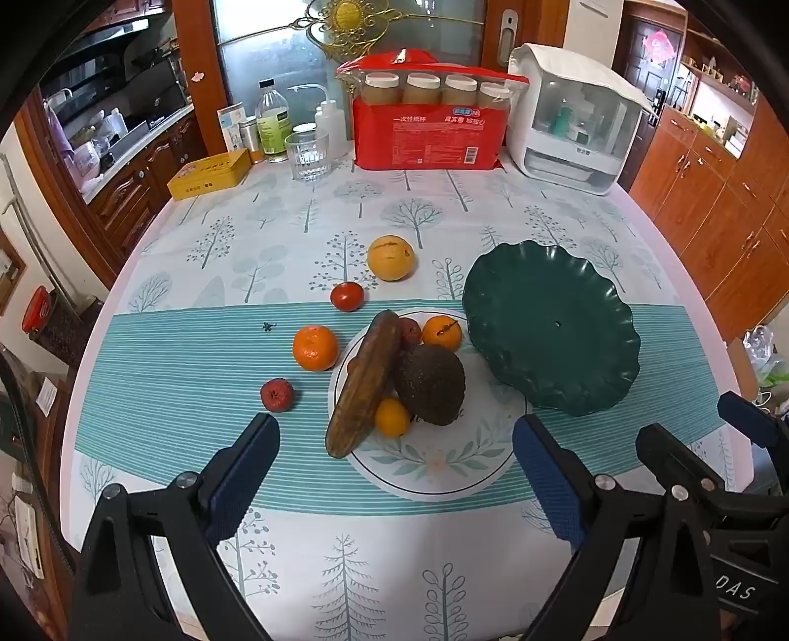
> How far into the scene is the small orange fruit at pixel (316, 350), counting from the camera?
0.277 meters
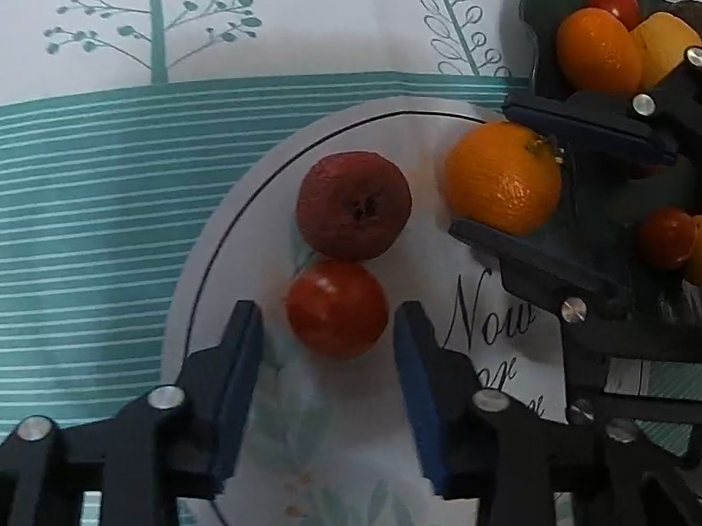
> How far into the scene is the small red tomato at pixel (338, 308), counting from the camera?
0.115 meters
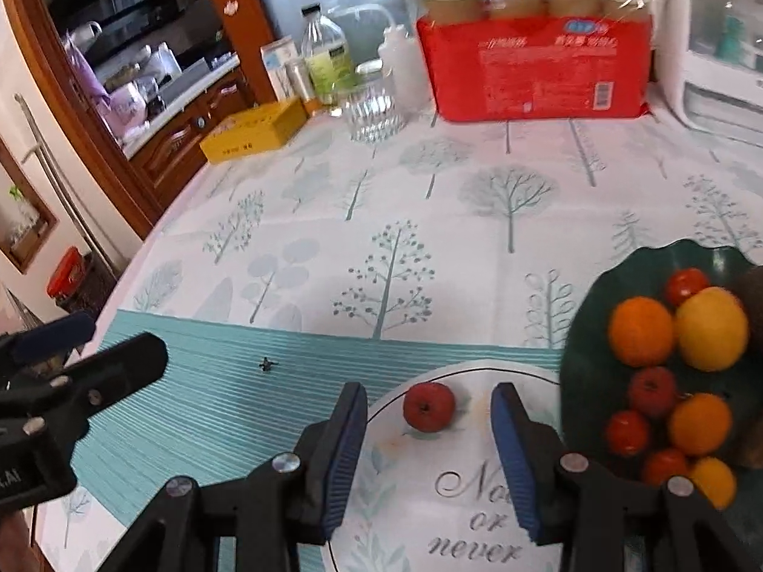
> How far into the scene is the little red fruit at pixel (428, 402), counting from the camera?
0.212 meters
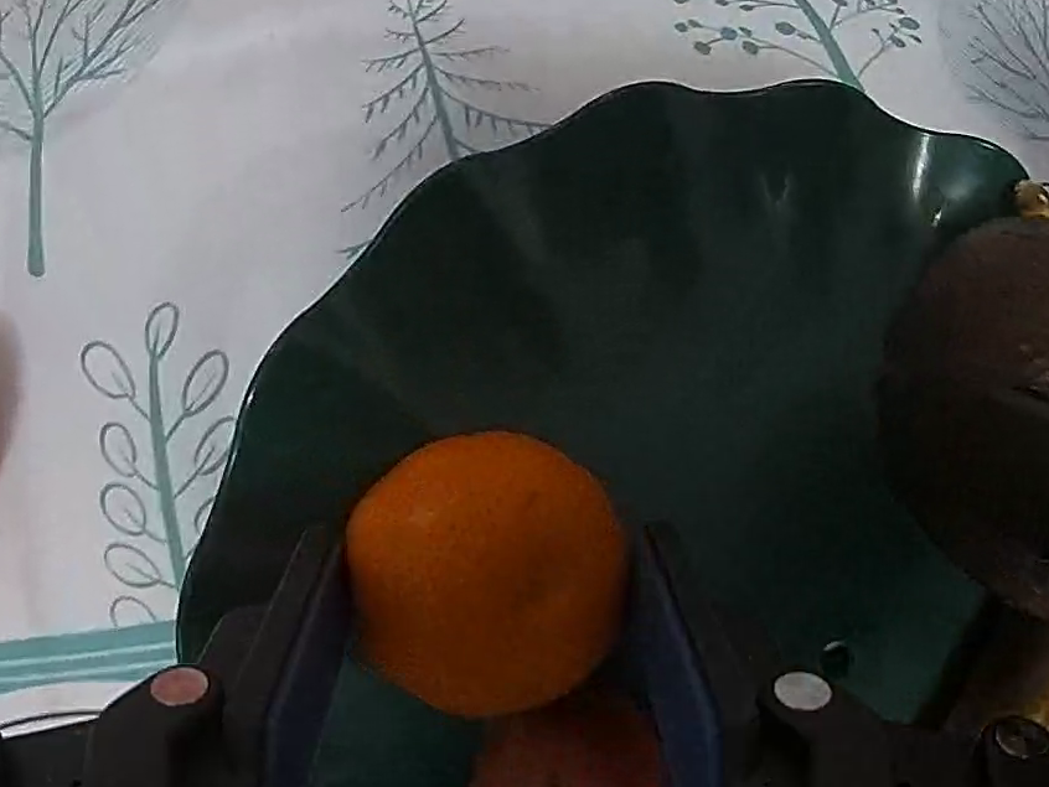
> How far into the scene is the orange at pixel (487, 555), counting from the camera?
0.099 meters
